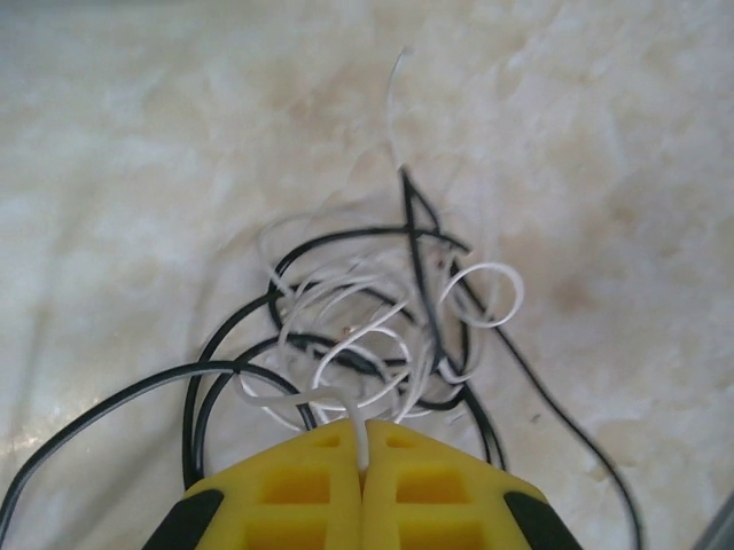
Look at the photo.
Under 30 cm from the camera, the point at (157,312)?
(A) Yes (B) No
A
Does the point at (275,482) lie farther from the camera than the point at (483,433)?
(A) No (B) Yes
A
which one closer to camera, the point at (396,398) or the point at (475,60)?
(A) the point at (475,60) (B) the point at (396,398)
B
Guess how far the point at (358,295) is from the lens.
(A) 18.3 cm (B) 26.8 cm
A
